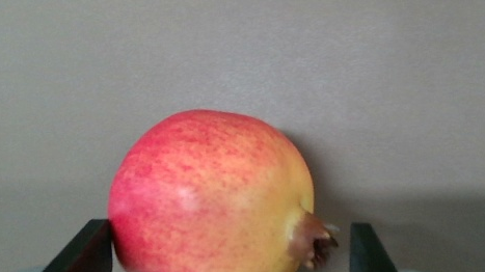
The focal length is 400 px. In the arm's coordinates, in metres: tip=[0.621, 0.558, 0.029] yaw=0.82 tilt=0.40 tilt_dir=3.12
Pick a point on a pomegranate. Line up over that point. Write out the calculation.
Pomegranate: at (216, 227)
Going straight down, the gripper lands at: (235, 230)
Gap right in the picture ≈ 0.007 m, ignoring height (the point only appears left of the landing spot because of the viewpoint)
Gap up in the picture ≈ 0.008 m
Picture right, in the arm's axes = (cos(yaw), sin(yaw)) = (cos(0.82), sin(0.82)) = (0.682, 0.731)
Picture up, in the arm's axes = (-sin(yaw), cos(yaw)) = (-0.731, 0.682)
Move = gap right × picture right + gap up × picture up = 0.007 × (0.682, 0.731) + 0.008 × (-0.731, 0.682) = (-0.001, 0.011) m
Goal = tip + move = (0.621, 0.558) + (-0.001, 0.011) = (0.620, 0.569) m
Length of the move = √((-0.001)² + 0.011²) = 0.011 m
Lined up to begin with (within 0.02 m)? 0.011 < 0.02, so yes
